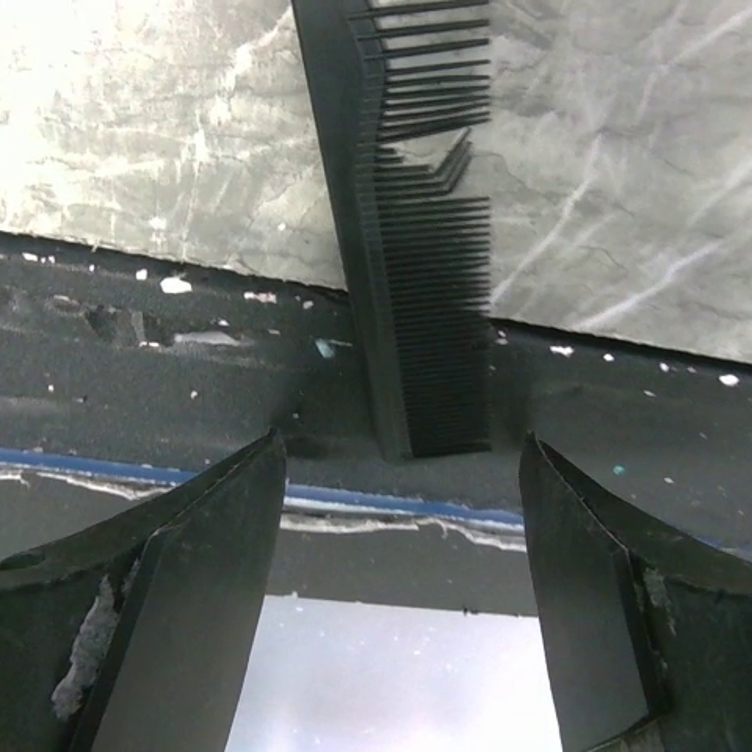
Laterally, the black rail near (113, 351) lies away from the gripper tips by 6.1cm left.
Along the tool axis, the black rail near (113, 351) sits beyond the tool tip by 0.5cm.
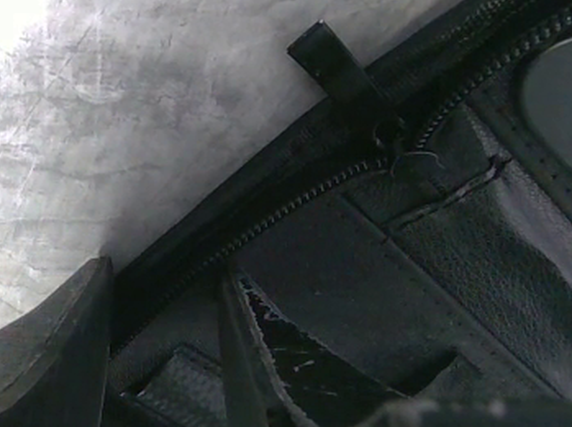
Laterally, the black pouch near (461, 295) lies away from the gripper tips by 7.3cm right.
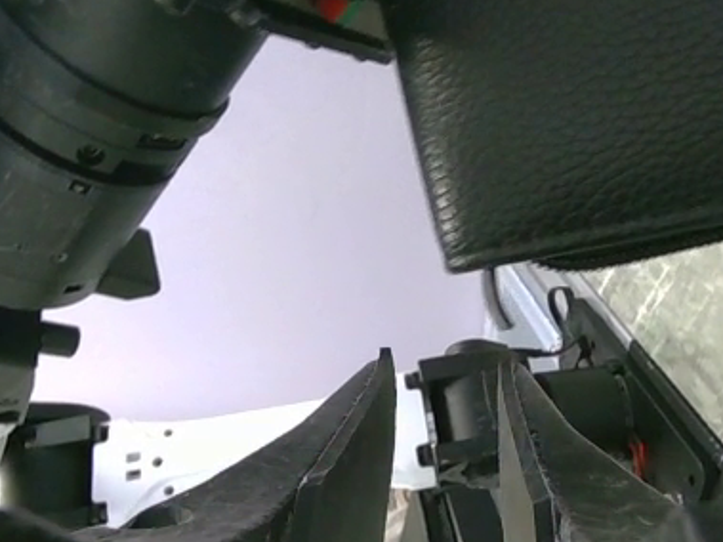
Laterally, the pouch near (704, 20) lies away from the gripper tips by 4.1cm right.
